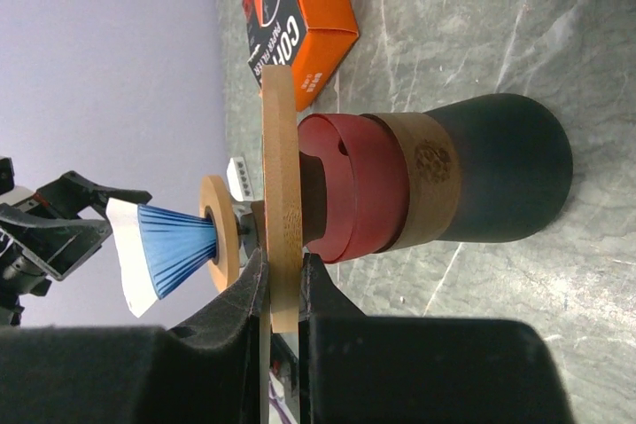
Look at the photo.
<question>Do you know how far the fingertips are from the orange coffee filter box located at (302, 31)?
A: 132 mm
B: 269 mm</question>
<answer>B: 269 mm</answer>
